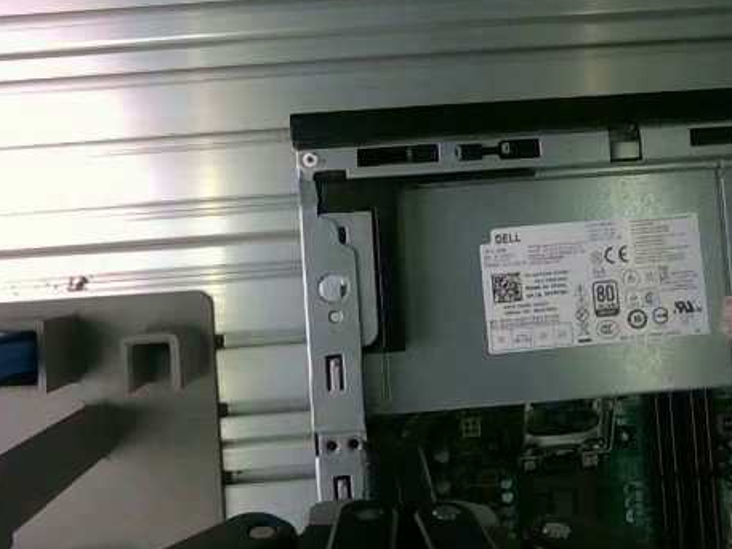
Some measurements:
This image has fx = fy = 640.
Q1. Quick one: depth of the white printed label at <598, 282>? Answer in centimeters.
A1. 22 centimeters.

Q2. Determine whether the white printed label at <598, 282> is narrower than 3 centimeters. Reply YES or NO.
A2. NO.

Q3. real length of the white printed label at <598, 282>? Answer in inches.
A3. 3 inches.

